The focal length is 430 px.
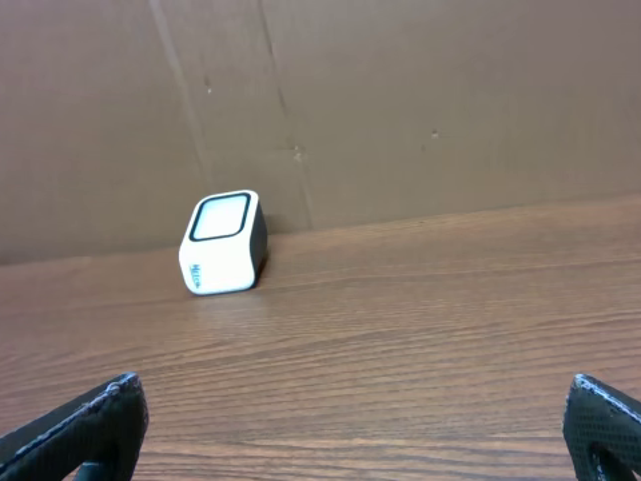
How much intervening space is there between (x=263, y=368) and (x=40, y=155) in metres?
0.566

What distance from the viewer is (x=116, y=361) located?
1.515 feet

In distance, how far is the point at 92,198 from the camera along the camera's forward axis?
2.404ft

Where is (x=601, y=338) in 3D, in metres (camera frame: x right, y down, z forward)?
(0.229, 0.080, 0.335)

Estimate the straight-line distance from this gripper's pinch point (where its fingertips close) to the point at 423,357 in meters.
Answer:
0.290

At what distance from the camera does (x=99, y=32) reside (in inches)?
23.88

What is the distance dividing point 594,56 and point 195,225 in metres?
0.531

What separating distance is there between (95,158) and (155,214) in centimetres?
12.2

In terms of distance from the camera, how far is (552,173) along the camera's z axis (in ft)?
1.826

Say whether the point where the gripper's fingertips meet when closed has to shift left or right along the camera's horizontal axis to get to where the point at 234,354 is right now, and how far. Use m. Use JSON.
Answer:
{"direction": "left", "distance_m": 0.089}

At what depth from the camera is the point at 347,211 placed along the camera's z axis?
0.643m

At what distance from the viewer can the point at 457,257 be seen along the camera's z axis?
1.635ft

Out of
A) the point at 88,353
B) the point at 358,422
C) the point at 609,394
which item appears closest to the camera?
the point at 609,394

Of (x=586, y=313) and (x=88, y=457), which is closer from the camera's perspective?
(x=88, y=457)

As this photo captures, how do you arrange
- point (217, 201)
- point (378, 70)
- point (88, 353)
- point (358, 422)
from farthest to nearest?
point (217, 201), point (378, 70), point (88, 353), point (358, 422)

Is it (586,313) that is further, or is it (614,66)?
(614,66)

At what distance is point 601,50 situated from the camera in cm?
48.5

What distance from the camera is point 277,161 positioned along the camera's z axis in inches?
24.92

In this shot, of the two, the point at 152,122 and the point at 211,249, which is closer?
the point at 211,249

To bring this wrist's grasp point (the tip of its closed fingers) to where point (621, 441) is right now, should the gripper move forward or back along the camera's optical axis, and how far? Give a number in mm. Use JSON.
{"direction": "back", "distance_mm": 23}

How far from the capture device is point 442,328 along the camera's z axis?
1.290 feet

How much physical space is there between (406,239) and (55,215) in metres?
0.599

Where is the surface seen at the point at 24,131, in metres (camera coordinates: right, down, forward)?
(-0.460, -0.170, 0.705)

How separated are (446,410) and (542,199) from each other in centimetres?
38.6

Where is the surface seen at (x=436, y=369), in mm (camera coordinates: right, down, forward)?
(95, 106, 349)

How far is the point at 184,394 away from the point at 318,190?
346 millimetres

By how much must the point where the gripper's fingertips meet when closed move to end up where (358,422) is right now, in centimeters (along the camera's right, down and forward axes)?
(2.2, 10.0, 22.4)
